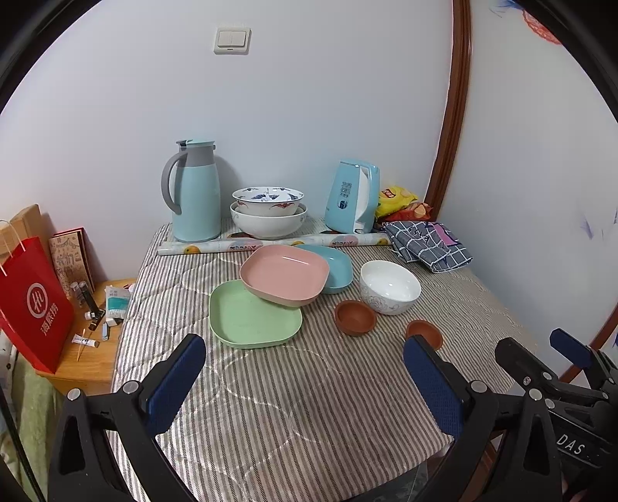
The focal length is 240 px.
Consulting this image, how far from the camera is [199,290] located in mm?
412

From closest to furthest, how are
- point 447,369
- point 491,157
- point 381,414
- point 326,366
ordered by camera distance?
point 447,369 < point 381,414 < point 326,366 < point 491,157

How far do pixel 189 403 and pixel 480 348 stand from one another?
1.715 ft

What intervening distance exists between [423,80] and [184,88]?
767mm

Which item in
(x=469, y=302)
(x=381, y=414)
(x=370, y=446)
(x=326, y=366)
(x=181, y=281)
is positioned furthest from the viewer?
(x=469, y=302)

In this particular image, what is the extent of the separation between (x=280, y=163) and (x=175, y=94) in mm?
366

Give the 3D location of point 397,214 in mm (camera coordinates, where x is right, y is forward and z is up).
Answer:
(297, 714, 176)

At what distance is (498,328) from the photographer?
0.419 m

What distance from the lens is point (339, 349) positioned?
350mm

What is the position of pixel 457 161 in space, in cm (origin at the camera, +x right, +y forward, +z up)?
(59.1, 71.2, 41.6)

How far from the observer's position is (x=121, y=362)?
0.840ft

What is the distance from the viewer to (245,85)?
463mm

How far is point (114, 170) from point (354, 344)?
2.379 feet

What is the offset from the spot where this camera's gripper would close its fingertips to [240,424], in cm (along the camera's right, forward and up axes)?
(-7.8, 10.3, -15.3)

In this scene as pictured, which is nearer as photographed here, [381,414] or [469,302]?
[381,414]

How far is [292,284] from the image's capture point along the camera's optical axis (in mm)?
411

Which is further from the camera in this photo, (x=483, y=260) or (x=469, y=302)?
(x=483, y=260)

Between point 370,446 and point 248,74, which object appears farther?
point 248,74

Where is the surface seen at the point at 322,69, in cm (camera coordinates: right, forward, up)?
(4.7, 48.7, 55.4)

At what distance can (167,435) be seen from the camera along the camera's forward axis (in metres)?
0.196

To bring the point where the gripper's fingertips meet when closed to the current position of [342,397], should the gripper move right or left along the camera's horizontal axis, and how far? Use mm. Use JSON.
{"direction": "right", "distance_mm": 50}

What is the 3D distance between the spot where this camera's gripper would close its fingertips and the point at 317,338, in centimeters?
24.6

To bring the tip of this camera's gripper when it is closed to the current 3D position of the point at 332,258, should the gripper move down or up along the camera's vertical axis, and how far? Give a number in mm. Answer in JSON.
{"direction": "up", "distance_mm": 57}

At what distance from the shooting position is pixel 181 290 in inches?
15.84

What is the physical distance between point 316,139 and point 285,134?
0.317ft

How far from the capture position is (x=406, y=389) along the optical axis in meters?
0.297

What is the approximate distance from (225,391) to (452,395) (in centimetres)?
28.1
